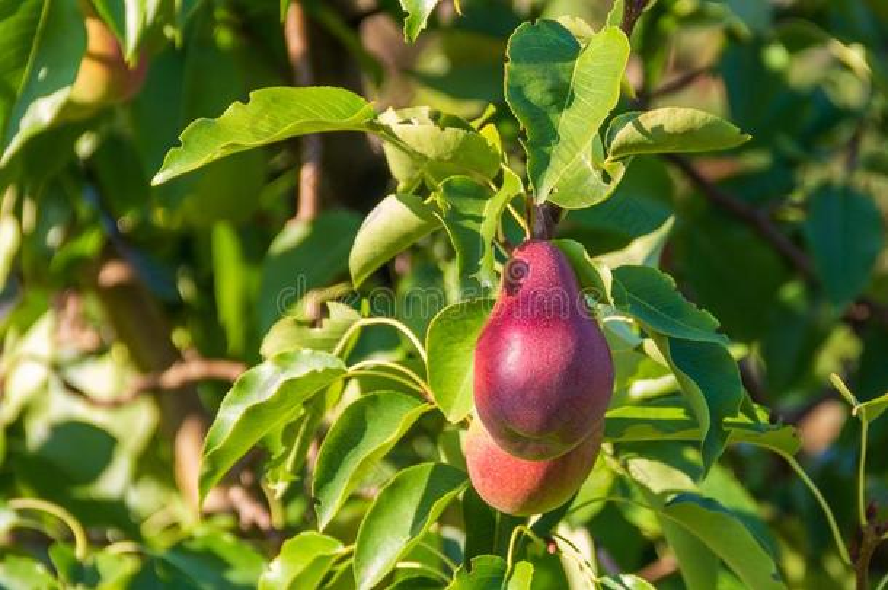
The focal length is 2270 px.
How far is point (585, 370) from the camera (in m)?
0.906
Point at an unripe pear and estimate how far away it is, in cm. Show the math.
Pixel: (542, 360)
Edge pixels: (539, 241), (542, 456)
Size in pixels = sqrt((542 - 539)^2 + (456 - 241)^2) = 215 px
True size ≈ 8.6 cm
Distance from the camera = focal length * true size / size in pixels = 2270 * 8.6 / 215 = 90.8 cm
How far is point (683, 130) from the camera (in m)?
0.924
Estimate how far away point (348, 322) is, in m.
1.054
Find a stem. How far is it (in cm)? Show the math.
Pixel: (821, 504)
Edge pixels: (786, 453), (852, 564)
Size in pixels = sqrt((852 - 786)^2 + (564 - 453)^2) = 129 px
True size ≈ 5.8 cm
Distance from the camera = focal length * true size / size in pixels = 2270 * 5.8 / 129 = 102.1 cm
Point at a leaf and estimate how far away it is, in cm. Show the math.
Pixel: (265, 124)
Edge pixels: (155, 177), (361, 98)
Size in pixels = sqrt((361 - 155)^2 + (177 - 98)^2) = 221 px
True size ≈ 9.2 cm
Distance from the camera = focal length * true size / size in pixels = 2270 * 9.2 / 221 = 94.5 cm
